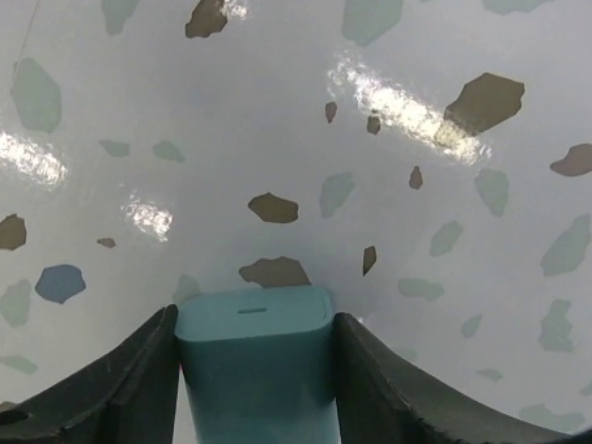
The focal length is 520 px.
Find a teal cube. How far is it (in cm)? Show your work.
Pixel: (254, 345)
Edges: (186, 381), (330, 370)
Span in the image = √((330 - 186)² + (381 - 370)²) = 144 px
Actual span ≈ 3.8 cm
Depth = focal length · actual span / span in the image = 520 · 3.8 / 144 = 13.7 cm
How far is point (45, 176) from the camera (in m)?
0.143
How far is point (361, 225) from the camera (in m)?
0.147
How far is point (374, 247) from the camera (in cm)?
14.9
